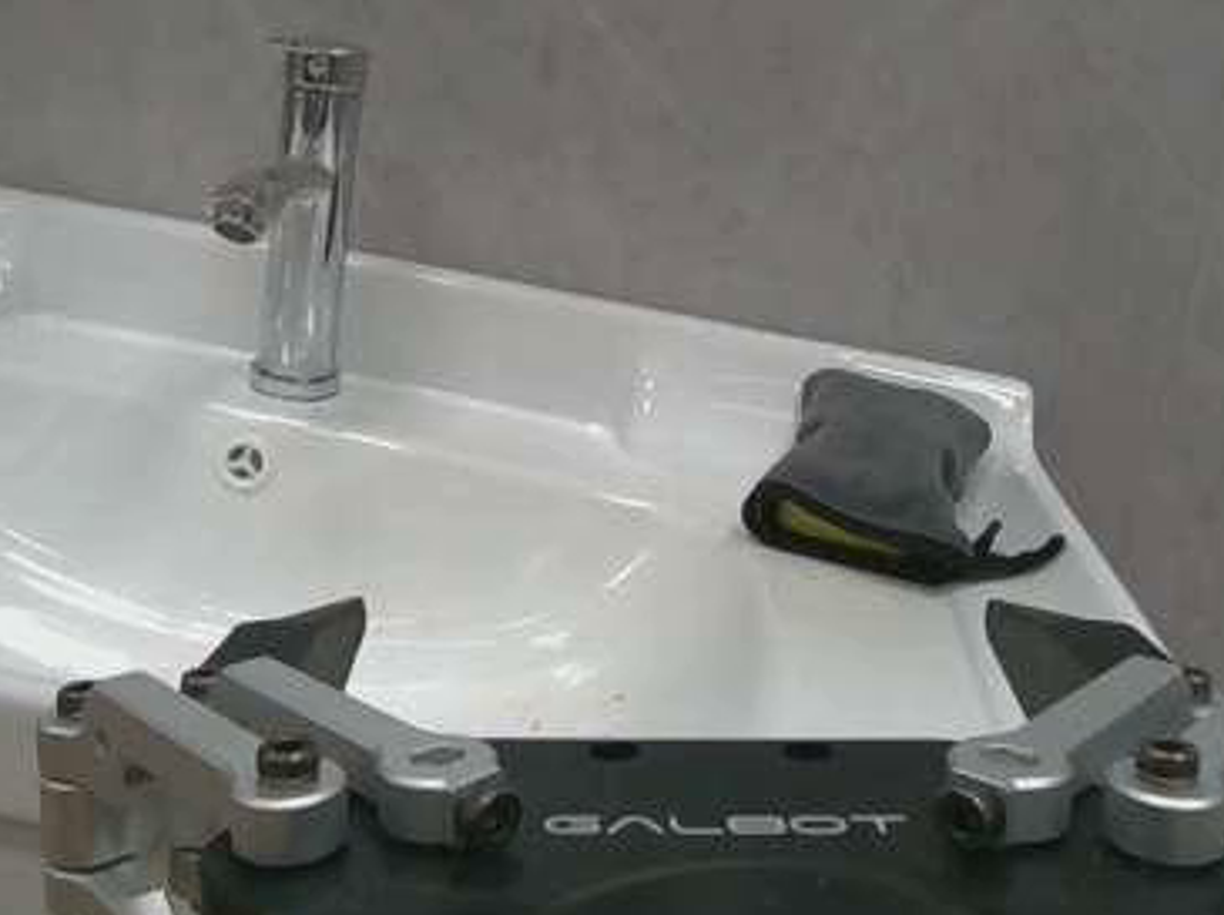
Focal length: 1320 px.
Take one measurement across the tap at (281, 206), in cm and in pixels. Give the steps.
Actual size: about 19.1 cm
Edge pixels: (264, 391), (297, 40)
Size in the image = sqrt((297 - 264)^2 + (391 - 40)^2) = 353 px
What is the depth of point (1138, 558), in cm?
76.3
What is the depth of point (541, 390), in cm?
74.7
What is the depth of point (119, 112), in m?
0.78
